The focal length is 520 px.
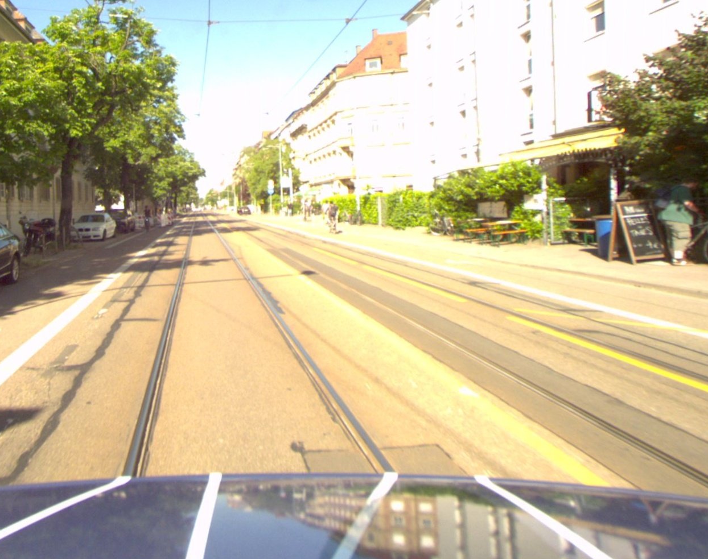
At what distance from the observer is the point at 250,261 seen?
14.6 m

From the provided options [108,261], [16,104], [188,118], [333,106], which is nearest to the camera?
[16,104]

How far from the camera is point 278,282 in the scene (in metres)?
11.0

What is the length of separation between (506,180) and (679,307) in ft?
31.2

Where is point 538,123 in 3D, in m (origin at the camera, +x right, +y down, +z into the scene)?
(8.31, -7.65, 27.35)

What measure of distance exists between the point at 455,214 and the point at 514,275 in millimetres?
9750

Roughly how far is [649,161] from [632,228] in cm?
234

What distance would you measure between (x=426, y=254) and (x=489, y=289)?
23.1 ft

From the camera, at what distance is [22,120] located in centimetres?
1347

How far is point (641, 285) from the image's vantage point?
1154 centimetres

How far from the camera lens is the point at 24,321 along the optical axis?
279 inches

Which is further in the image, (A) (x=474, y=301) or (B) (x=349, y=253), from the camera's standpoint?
(B) (x=349, y=253)

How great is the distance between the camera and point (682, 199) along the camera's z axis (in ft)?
41.8

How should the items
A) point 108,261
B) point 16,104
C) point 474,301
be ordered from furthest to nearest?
point 108,261 > point 16,104 > point 474,301

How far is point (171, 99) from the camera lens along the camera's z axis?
34665 mm

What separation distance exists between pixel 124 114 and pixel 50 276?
489 inches

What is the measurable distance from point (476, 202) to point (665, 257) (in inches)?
326

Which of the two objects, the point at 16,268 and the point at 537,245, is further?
the point at 537,245

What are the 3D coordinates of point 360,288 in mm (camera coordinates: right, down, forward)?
(-14, 140, 10202)

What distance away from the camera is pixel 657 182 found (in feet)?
46.5

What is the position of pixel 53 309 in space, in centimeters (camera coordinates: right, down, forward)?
(-506, 58, 789)

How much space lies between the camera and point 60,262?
47.6ft

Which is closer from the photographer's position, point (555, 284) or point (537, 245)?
point (555, 284)
